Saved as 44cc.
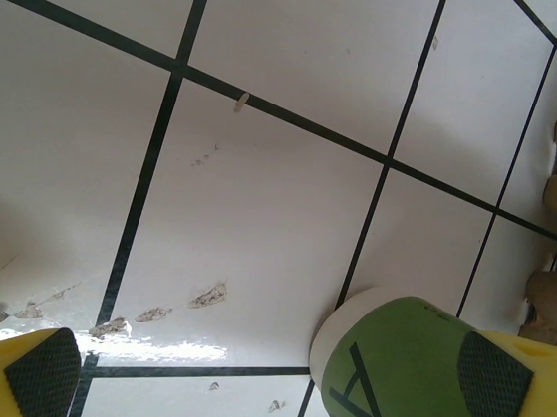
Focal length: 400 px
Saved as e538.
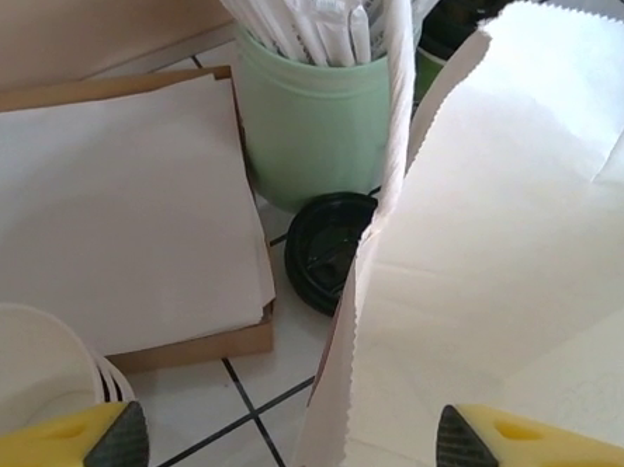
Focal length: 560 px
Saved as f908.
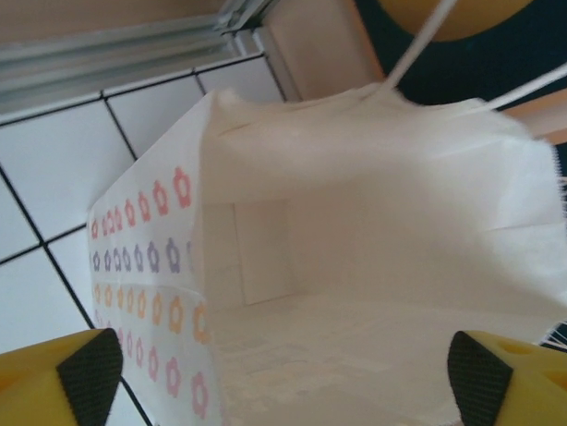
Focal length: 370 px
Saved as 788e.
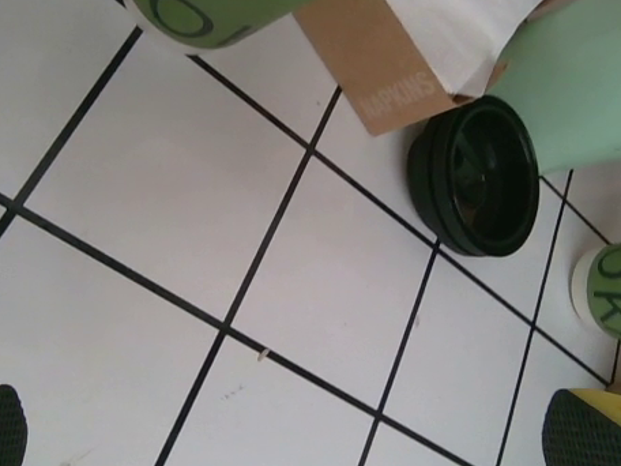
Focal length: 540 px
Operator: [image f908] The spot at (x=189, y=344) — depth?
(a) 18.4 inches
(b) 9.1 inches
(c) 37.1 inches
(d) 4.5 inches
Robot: d
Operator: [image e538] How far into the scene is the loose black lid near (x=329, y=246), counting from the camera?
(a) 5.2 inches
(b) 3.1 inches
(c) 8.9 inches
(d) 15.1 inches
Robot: d
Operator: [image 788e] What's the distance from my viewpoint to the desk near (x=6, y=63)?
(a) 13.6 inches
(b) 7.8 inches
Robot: b
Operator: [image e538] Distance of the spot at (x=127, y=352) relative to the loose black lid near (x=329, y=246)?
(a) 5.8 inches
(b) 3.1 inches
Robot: a
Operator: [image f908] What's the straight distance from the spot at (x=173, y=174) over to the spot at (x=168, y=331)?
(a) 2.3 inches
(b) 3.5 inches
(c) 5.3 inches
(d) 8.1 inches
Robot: a
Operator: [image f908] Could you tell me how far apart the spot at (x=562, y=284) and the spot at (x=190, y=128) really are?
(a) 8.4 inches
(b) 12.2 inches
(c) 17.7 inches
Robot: a
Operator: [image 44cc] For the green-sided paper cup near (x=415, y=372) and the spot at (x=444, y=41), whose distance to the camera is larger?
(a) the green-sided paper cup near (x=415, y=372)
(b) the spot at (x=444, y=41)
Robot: b
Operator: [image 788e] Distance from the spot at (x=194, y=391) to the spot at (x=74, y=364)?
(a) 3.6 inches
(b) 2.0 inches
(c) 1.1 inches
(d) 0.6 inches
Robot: b
